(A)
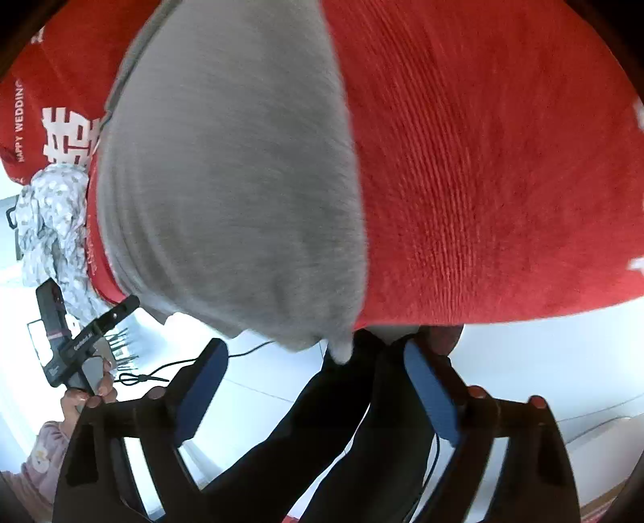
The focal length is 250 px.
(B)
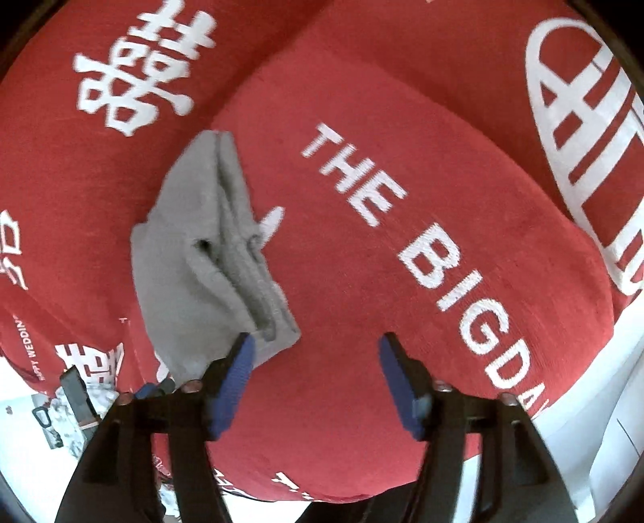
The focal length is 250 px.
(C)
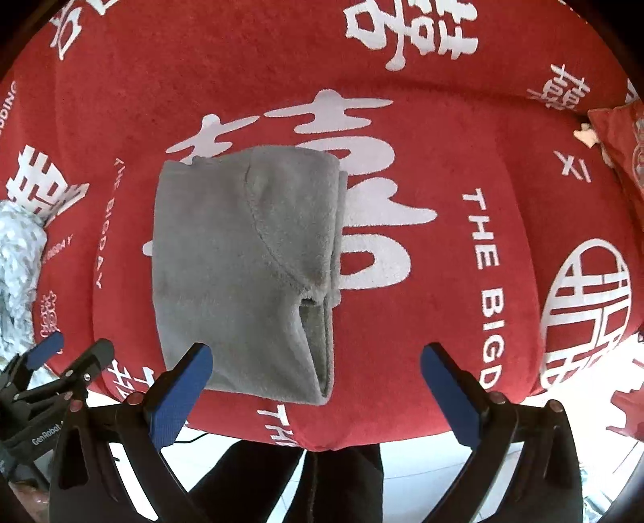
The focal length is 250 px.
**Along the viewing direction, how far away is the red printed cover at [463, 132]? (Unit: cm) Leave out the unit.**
27.1

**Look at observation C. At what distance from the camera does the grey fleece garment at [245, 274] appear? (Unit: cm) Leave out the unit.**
22.9

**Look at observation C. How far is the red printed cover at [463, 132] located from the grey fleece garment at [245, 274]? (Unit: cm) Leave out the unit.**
35.6

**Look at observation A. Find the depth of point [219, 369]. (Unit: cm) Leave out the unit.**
9.8

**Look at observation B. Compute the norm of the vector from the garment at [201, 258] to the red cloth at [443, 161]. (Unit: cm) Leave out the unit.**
19.1

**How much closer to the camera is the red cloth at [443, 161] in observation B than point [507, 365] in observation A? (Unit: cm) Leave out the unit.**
30.6

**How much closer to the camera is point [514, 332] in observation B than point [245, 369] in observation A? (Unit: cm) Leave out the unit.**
83.0

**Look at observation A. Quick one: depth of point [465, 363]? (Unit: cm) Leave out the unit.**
50.8

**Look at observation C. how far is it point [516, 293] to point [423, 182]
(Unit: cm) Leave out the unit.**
18.4

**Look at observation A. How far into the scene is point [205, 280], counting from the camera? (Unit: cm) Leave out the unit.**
11.8

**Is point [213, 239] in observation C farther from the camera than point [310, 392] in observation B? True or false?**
true

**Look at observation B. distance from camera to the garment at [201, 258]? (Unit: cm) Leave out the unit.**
17.9

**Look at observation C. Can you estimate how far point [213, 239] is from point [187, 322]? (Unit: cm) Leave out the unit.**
9.4

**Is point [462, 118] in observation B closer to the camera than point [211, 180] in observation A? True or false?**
false

